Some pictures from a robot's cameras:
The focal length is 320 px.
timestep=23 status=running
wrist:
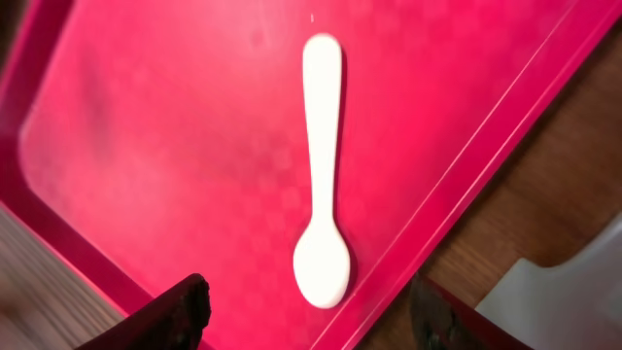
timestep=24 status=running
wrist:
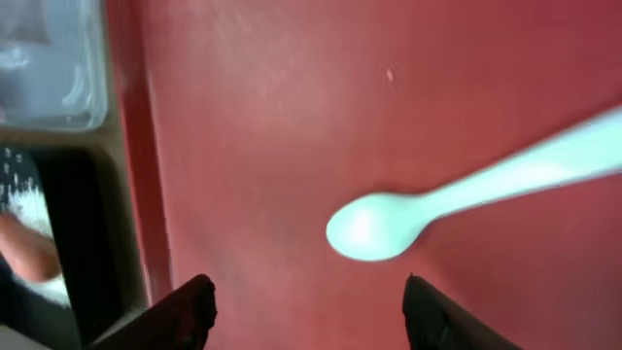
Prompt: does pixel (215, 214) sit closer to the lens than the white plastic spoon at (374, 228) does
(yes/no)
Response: no

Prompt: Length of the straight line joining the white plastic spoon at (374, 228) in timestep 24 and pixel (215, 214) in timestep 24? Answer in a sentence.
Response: The 3D distance between the white plastic spoon at (374, 228) in timestep 24 and pixel (215, 214) in timestep 24 comes to 11.0 cm.

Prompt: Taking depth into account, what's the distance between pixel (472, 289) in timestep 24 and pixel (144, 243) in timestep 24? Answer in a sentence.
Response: Pixel (144, 243) in timestep 24 lies at a distance from pixel (472, 289) in timestep 24 of about 21.5 cm.

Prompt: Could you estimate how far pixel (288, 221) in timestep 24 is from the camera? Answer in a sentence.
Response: The camera is separated from pixel (288, 221) in timestep 24 by 18.9 cm.

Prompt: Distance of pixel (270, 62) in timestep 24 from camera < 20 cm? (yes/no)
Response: yes

